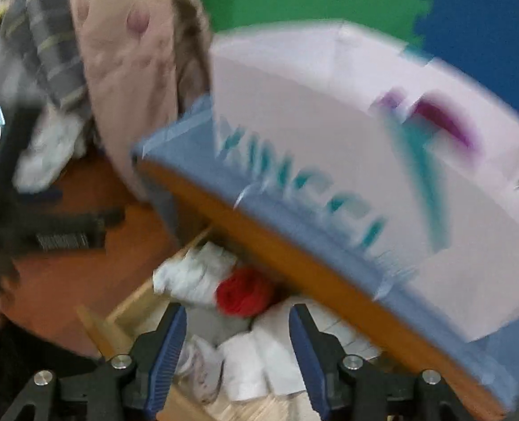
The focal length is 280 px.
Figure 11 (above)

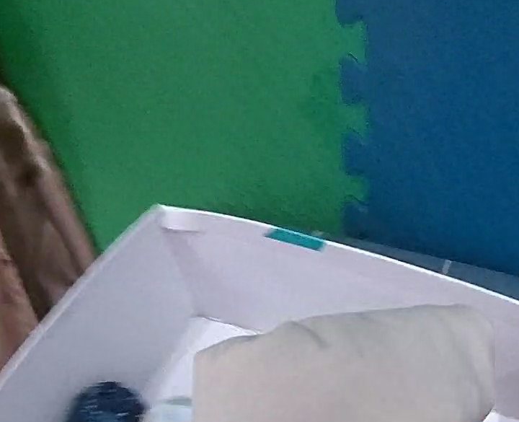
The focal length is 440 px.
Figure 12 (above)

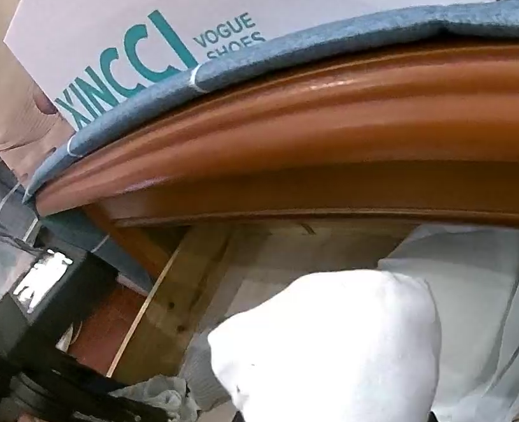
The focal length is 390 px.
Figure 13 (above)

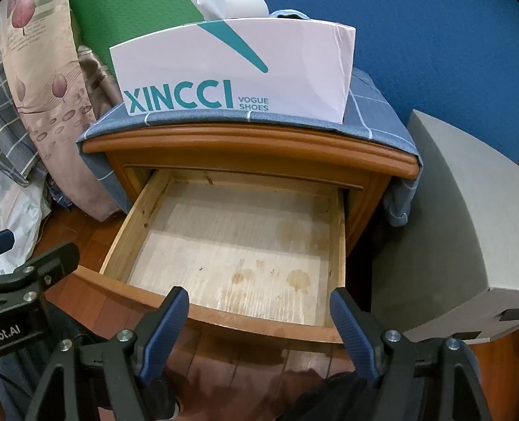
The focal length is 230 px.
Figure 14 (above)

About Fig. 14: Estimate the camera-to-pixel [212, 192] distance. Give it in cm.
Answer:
Roughly 47.5 centimetres
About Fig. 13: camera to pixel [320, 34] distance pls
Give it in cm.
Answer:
Roughly 10.6 centimetres
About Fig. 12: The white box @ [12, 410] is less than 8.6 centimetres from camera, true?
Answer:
Nope
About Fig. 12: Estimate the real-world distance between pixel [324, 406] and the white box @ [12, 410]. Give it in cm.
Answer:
Roughly 21.4 centimetres
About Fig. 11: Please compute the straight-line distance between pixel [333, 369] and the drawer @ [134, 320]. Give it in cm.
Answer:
Roughly 34.4 centimetres
